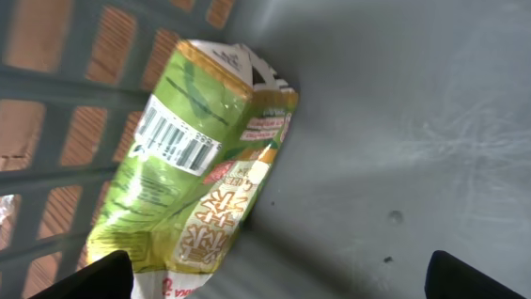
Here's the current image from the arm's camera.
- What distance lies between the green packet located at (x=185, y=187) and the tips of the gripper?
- 5.5 cm
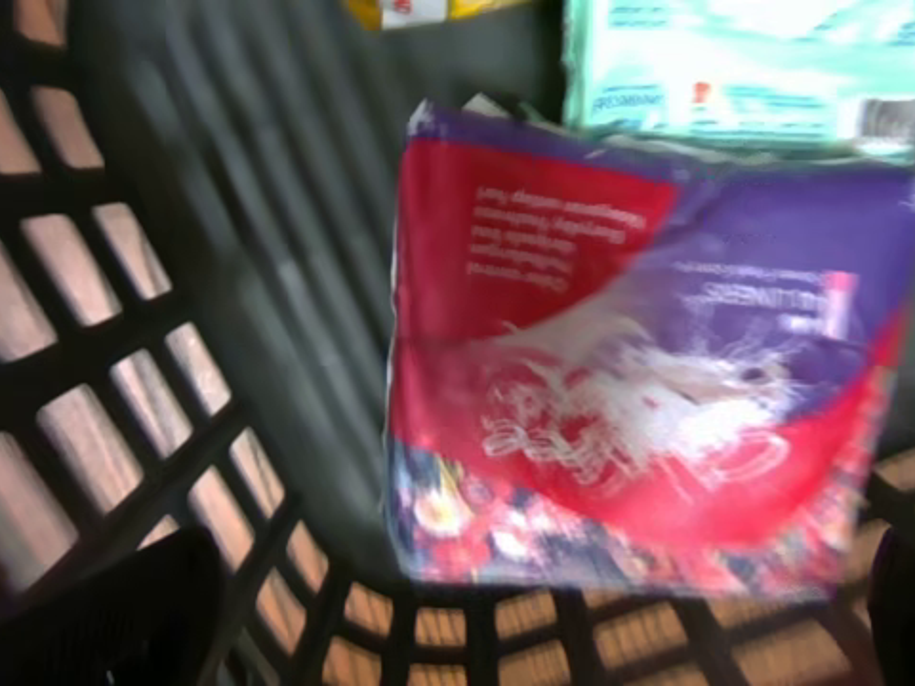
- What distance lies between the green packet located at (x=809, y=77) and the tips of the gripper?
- 14.3 cm
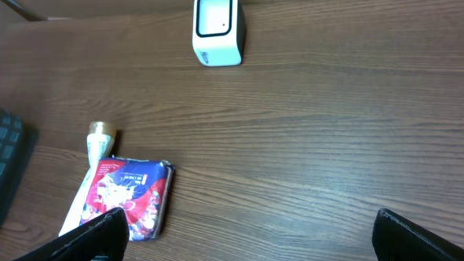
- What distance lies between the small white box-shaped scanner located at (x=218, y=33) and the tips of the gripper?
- 43.0 cm
